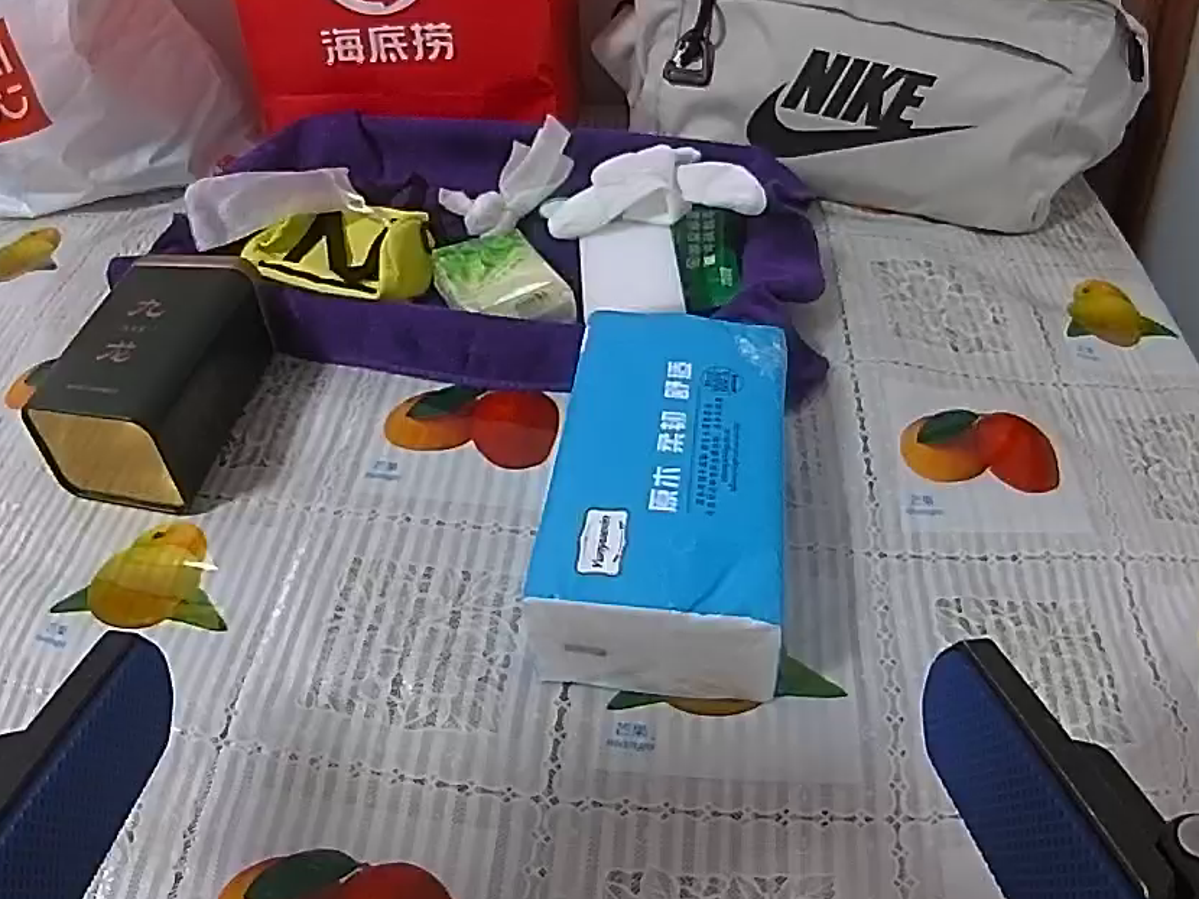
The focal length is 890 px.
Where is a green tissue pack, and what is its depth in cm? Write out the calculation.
Pixel: (503, 278)
Edges: (431, 269), (561, 277)
Apparent size = sqrt((561 - 431)^2 + (277 - 269)^2) = 130 px
Actual size: about 7.1 cm
Depth = focal length * actual size / apparent size = 890 * 7.1 / 130 = 48.6 cm
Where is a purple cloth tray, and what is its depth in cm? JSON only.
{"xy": [416, 344], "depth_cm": 43.8}
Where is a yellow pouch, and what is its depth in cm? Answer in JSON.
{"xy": [338, 255], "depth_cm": 49.0}
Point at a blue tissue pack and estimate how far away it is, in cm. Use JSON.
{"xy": [666, 493], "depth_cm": 30.8}
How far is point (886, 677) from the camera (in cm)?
30.7
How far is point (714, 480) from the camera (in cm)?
31.1
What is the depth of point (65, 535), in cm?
37.9
